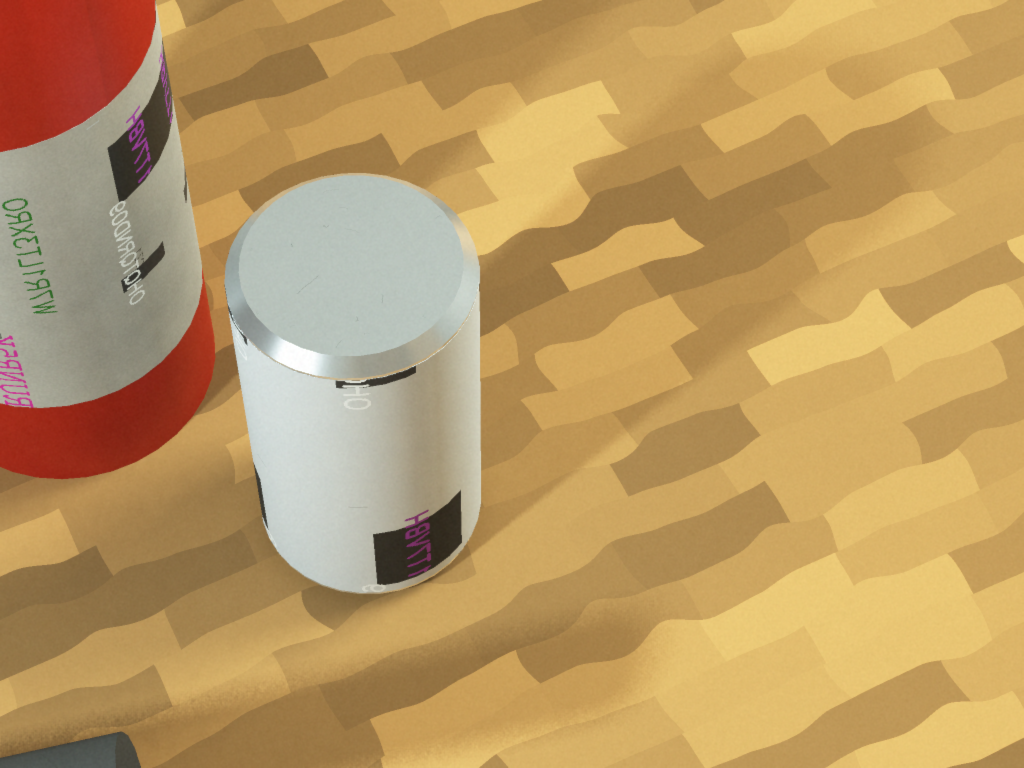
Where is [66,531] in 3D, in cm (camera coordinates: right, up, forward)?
(-13.3, -4.4, 69.2)

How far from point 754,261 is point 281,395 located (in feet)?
0.688

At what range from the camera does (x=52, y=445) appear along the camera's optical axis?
0.686 meters

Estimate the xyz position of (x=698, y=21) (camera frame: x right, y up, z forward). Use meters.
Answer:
(0.065, 0.126, 0.806)

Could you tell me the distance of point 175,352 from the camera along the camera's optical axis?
683 mm

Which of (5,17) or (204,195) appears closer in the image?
(5,17)

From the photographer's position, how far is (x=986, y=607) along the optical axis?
0.680 m

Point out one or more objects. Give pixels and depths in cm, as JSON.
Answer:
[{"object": "can", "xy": [360, 378], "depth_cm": 58.1}]

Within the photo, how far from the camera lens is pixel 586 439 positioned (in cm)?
71.1

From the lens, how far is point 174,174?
25.08 inches

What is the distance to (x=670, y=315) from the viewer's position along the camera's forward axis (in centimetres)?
73.7

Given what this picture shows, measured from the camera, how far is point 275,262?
596mm

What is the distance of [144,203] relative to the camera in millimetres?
622

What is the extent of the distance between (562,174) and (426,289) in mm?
187

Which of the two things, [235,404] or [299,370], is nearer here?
[299,370]

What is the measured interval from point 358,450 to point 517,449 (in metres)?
0.108

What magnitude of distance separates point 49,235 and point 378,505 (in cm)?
11.5

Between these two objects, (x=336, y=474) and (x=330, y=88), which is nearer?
(x=336, y=474)
